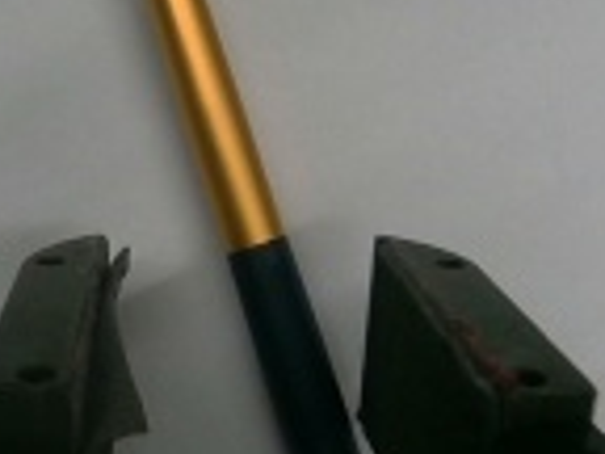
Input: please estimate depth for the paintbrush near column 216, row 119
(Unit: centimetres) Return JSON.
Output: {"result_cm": 10.9}
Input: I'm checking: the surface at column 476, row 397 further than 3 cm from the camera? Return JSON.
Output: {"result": true}
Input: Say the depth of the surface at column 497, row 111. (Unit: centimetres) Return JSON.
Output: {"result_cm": 12.2}
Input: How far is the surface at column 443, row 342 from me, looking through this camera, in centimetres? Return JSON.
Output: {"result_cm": 8.0}
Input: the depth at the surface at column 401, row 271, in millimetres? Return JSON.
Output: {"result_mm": 90}
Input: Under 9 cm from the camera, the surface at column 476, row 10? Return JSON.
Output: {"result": false}
